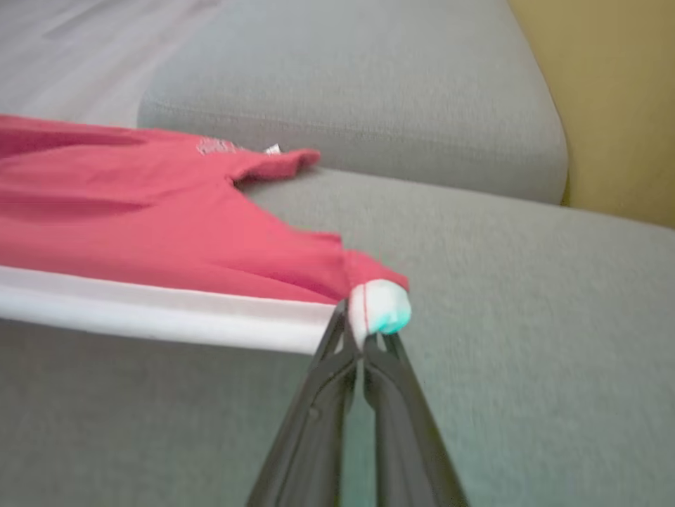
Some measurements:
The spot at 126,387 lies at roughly 6.4 in from the camera.
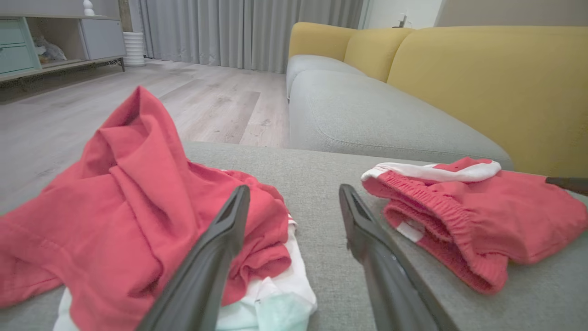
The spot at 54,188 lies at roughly 6.1 in from the camera.
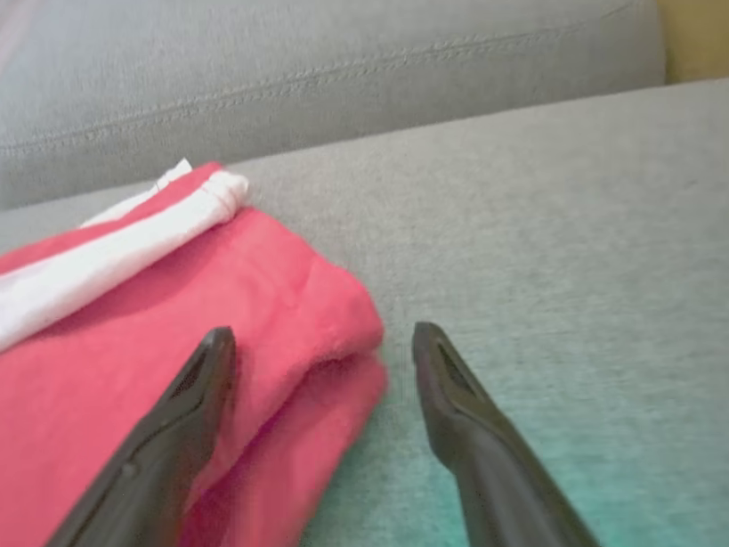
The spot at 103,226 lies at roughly 5.8 in from the camera.
